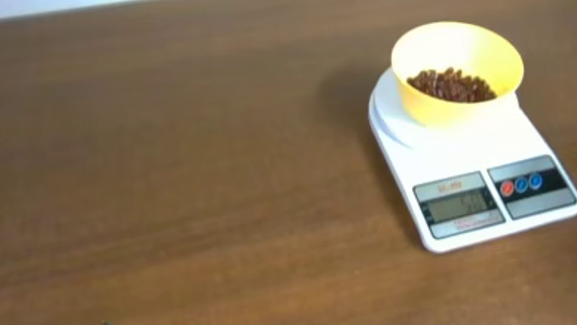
Question: how far away is the spot at (x=120, y=230) from the camera in this shot
Measure in cm.
Answer: 43.4 cm.

Question: What depth does the camera see the spot at (x=114, y=86) at (cm)?
Answer: 56.7 cm.

Question: How far does the camera sit from the spot at (x=306, y=103) (cm)?
Answer: 52.8 cm.

Question: Could you estimate how far the spot at (x=423, y=51) is from the camera (cm)?
Answer: 47.1 cm.

Question: Which one is deeper in the image, the spot at (x=60, y=97) or the spot at (x=421, y=51)?
Answer: The spot at (x=60, y=97).

Question: What depth does the camera see the spot at (x=476, y=297) at (cm)?
Answer: 36.0 cm.

